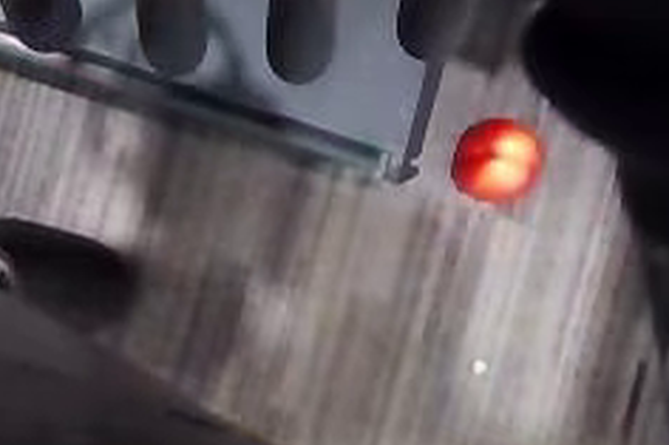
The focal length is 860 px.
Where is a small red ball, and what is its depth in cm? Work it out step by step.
Pixel: (497, 165)
Edge pixels: (454, 161), (542, 161)
Size in pixels = 542 - 454 = 88 px
Real size ≈ 5.4 cm
Depth = focal length * real size / size in pixels = 860 * 5.4 / 88 = 52.8 cm
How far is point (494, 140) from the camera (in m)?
0.536
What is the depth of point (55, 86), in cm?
52.4
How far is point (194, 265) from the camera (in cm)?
54.4
